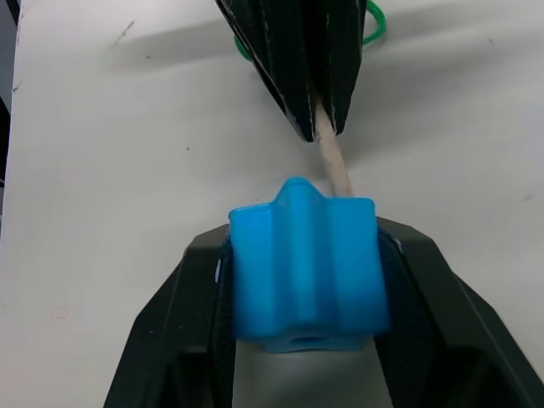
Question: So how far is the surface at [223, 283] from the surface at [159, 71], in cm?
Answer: approx. 10.3 centimetres

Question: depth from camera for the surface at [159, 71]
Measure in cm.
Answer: approx. 14.3 centimetres

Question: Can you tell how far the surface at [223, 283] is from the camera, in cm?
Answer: approx. 7.0 centimetres

